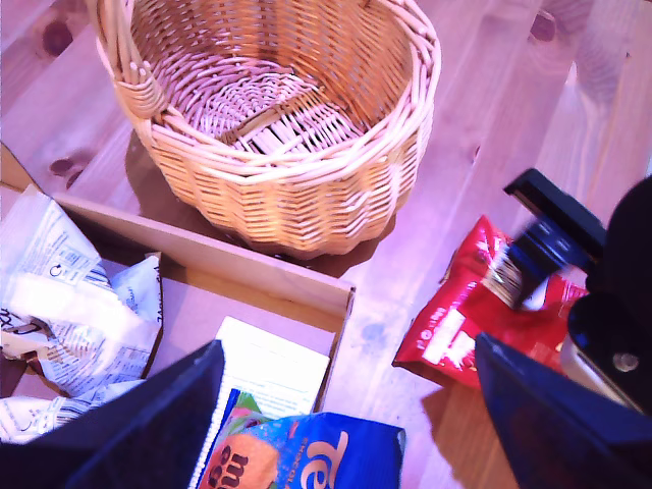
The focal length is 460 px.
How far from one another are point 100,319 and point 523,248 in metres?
0.242

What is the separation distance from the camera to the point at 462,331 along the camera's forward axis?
1.001ft

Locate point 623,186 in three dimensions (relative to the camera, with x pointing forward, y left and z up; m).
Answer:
(0.378, -0.237, 0.052)

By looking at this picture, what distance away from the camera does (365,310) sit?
331 millimetres

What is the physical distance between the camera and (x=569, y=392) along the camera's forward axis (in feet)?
0.311

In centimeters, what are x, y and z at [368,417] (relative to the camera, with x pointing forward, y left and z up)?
(30.3, -2.3, -11.0)

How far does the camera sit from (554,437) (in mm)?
92

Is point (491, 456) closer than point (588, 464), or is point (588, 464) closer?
point (588, 464)

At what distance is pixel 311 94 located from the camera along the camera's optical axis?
392 mm

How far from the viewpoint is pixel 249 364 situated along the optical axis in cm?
31.1

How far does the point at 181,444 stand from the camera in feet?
0.344

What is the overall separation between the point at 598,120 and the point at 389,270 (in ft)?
0.772

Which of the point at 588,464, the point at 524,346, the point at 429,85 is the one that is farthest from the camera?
the point at 524,346

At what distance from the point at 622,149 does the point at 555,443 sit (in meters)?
0.381

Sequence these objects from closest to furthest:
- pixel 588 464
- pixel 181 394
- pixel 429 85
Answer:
pixel 588 464, pixel 181 394, pixel 429 85

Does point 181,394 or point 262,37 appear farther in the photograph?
point 262,37

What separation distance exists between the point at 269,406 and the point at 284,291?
7.5 cm

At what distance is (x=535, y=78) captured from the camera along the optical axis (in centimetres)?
41.8

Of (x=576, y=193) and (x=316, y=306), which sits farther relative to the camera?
(x=576, y=193)

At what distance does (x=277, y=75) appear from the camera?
396 millimetres

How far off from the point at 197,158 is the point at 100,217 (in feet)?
0.297

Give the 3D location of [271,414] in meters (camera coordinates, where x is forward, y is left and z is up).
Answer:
(0.299, 0.040, -0.106)

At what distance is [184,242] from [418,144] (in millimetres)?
153
